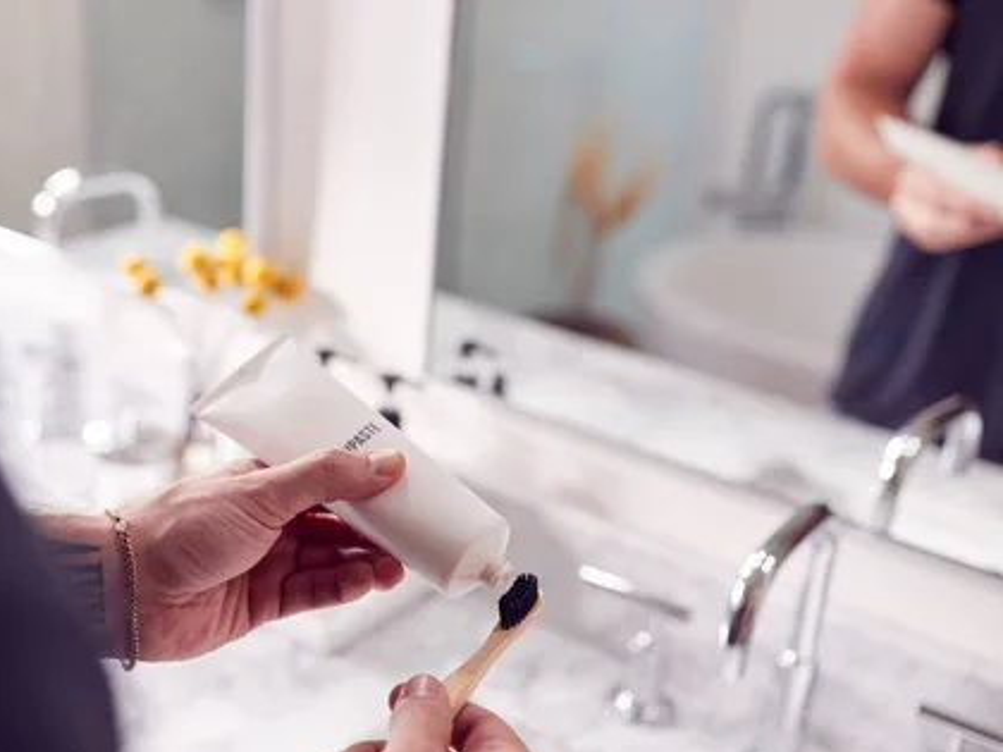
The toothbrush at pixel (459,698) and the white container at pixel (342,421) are 15 cm apart.
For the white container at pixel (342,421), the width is 5 cm.
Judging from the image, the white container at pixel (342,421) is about 16 cm long.
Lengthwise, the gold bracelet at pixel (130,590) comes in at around 7 cm.
